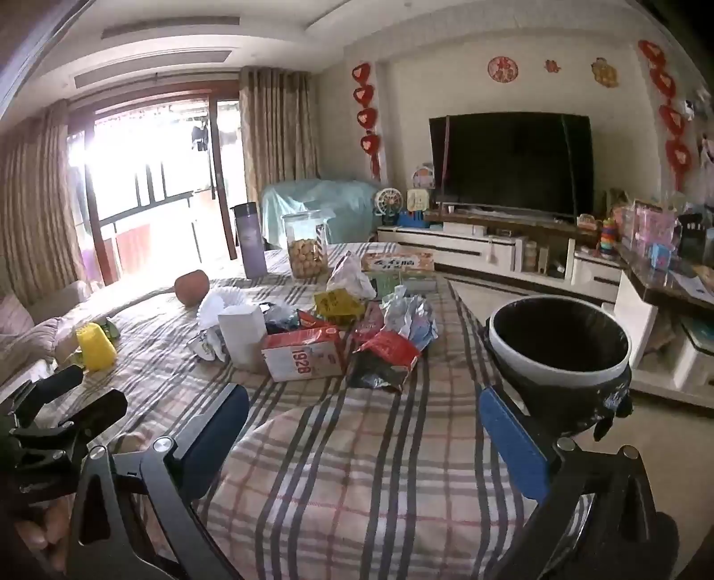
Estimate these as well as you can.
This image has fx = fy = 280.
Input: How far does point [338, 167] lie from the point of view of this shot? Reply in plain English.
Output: The distance between the camera and point [338, 167] comes out to 2.49 m.
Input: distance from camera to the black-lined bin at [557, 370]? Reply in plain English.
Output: The black-lined bin at [557, 370] appears at a camera distance of 0.20 m.
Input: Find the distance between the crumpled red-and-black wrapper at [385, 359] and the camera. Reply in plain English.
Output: The scene depth at the crumpled red-and-black wrapper at [385, 359] is 0.24 m.
